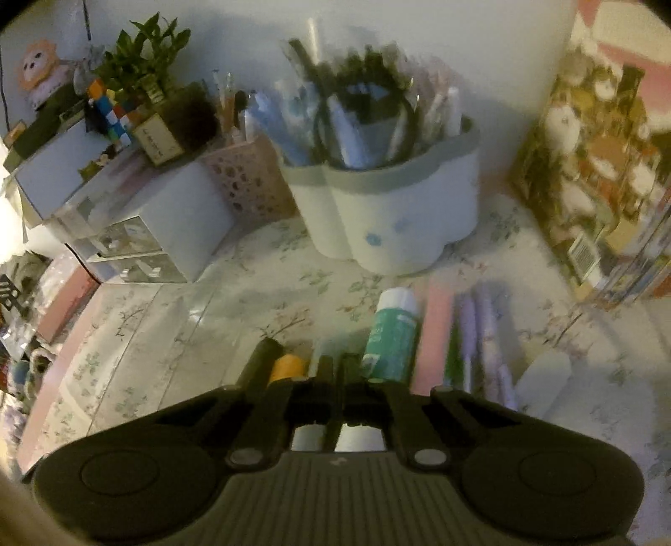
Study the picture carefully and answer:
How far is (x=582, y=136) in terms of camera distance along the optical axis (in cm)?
15.5

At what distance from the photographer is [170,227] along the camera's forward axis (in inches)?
10.55

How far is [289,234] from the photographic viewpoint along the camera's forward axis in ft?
0.958

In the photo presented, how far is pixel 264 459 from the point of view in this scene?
0.056 m

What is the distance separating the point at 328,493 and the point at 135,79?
0.372 meters

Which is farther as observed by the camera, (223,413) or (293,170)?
(293,170)

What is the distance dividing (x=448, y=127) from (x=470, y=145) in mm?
27

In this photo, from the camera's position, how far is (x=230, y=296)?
269 mm

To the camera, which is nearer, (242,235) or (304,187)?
(304,187)

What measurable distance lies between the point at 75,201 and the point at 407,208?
12.03 inches

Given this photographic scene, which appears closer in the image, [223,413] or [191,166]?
[223,413]

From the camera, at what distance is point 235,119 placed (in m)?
0.255

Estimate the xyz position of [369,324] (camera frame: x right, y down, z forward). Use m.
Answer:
(0.021, 0.022, 0.211)

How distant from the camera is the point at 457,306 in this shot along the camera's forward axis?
0.635ft

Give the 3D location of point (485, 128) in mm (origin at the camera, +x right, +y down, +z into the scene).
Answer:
(144, -159, 251)

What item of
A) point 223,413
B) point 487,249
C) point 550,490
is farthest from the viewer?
point 487,249

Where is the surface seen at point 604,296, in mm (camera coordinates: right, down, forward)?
(178, 3, 152)

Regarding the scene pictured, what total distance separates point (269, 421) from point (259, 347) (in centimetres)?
14.1

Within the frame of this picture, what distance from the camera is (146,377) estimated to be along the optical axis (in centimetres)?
23.1

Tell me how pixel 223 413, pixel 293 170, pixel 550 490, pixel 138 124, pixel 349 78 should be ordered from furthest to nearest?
pixel 138 124 > pixel 293 170 > pixel 349 78 > pixel 223 413 > pixel 550 490

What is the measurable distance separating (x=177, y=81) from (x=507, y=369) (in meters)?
0.417

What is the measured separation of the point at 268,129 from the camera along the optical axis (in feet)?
0.584

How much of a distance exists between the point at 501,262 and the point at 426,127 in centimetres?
11.4
